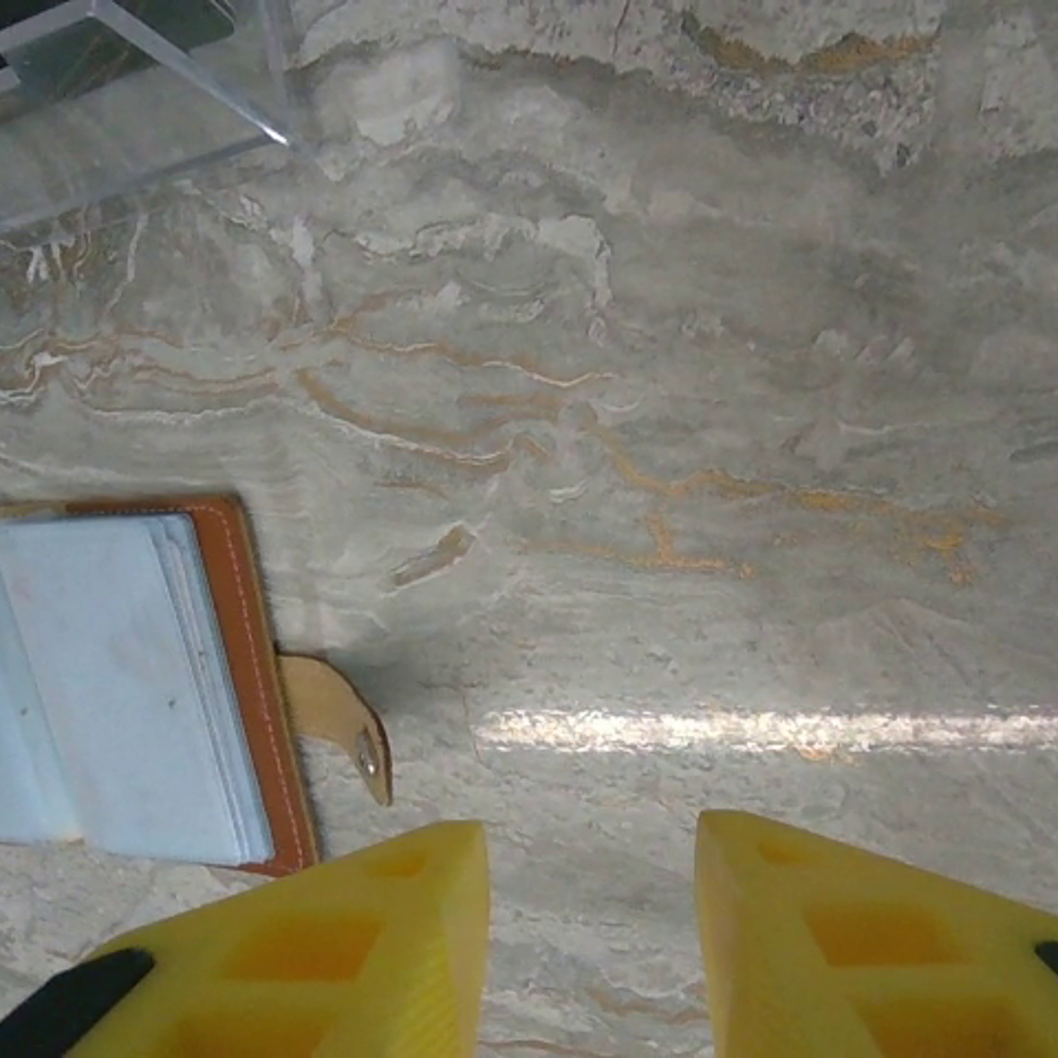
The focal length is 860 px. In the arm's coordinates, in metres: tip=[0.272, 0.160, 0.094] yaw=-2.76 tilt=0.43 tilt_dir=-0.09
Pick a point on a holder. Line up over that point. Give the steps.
Holder: pixel (73, 662)
Where the gripper would land: (749, 615)
Error right in the image ≈ -0.173 m
Error up in the image ≈ -0.028 m
Image right, in the arm's axes = (cos(yaw), sin(yaw)) = (cos(-2.76), sin(-2.76)) = (-0.928, -0.372)
Image up, in the arm's axes = (-sin(yaw), cos(yaw)) = (0.372, -0.928)
Move = error right * image right + error up * image up = -0.173 * (-0.928, -0.372) + (-0.028) * (0.372, -0.928) = (0.150, 0.090) m
Target = tip + move = (0.272, 0.160) + (0.150, 0.090) = (0.422, 0.250) m
Distance to move = sqrt(0.150^2 + 0.090^2) = 0.175 m
Lined up to begin with (within 0.02 m)? 0.175 >= 0.02, so no
